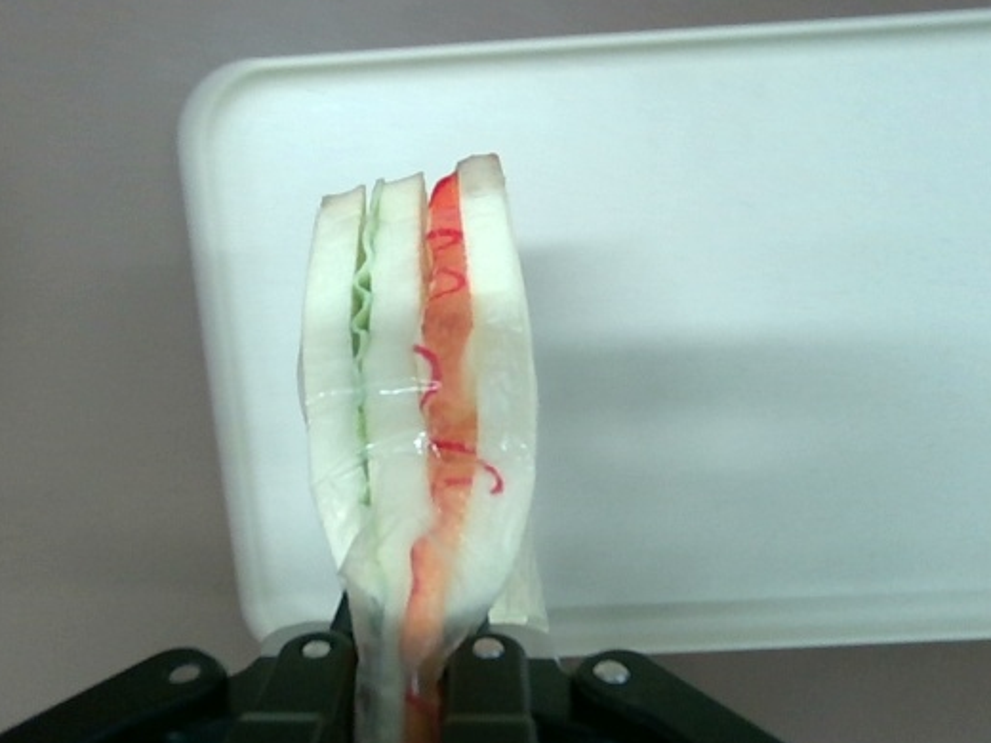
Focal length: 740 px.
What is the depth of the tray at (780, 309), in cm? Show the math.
Actual span ≈ 27.1 cm
Edges: (629, 34), (665, 652)
Apparent span = √((665 - 629)² + (652 - 34)²) = 619 px
Depth = focal length · actual span / apparent span = 740 · 27.1 / 619 = 32.4 cm
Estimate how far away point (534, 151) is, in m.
0.302
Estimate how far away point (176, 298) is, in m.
0.320
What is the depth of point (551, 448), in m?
0.326
